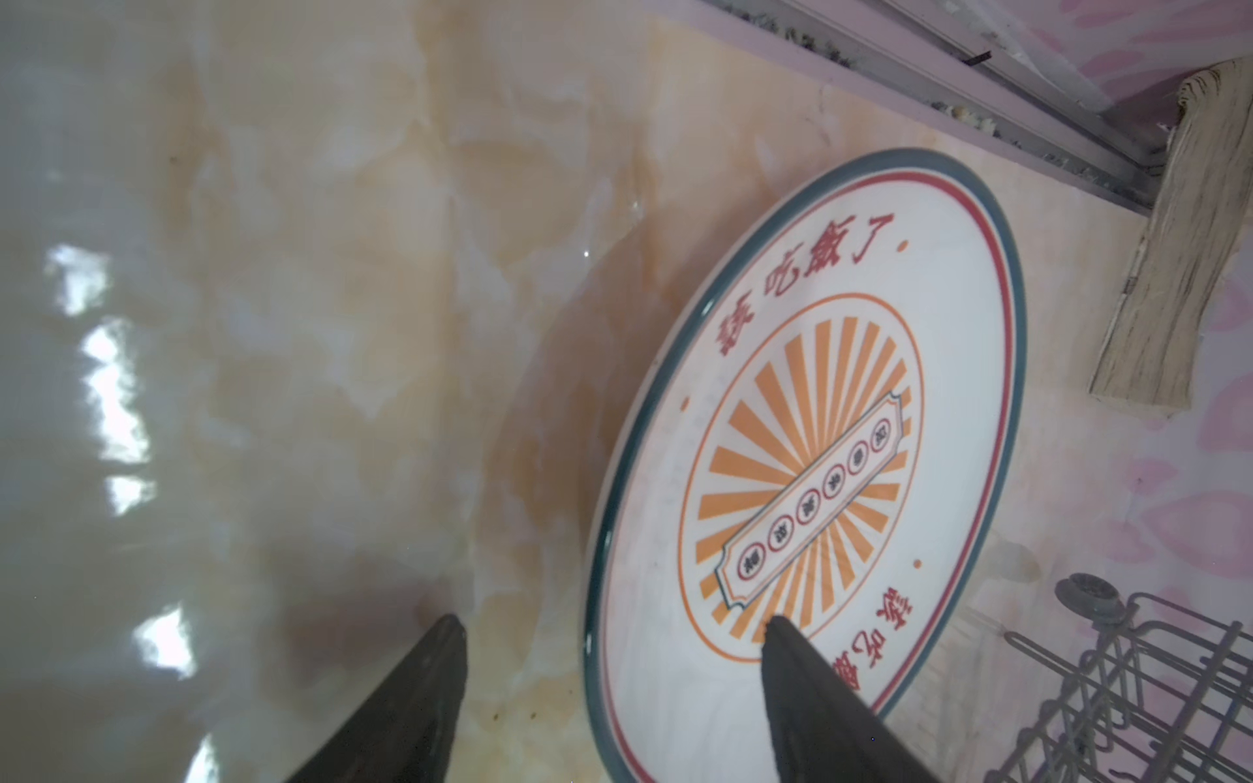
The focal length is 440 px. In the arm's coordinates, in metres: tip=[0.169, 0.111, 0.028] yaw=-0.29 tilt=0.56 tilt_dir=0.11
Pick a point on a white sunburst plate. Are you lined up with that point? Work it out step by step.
White sunburst plate: pixel (811, 458)
Going straight down, the gripper lands at: (592, 625)
Offset right in the image ~ 0.089 m
Offset up in the image ~ 0.015 m
Image right, in the arm's axes = (cos(yaw), sin(yaw)) = (cos(-0.29), sin(-0.29)) = (0.958, -0.286)
Image up, in the arm's axes = (-sin(yaw), cos(yaw)) = (0.286, 0.958)
Move = offset right * image right + offset up * image up = 0.089 * (0.958, -0.286) + 0.015 * (0.286, 0.958) = (0.090, -0.011) m
Goal = tip + move = (0.169, 0.111) + (0.090, -0.011) = (0.259, 0.100) m
Distance to move = sqrt(0.090**2 + (-0.011)**2) = 0.091 m
Lined up (within 0.02 m)? 0.091 >= 0.02, so no
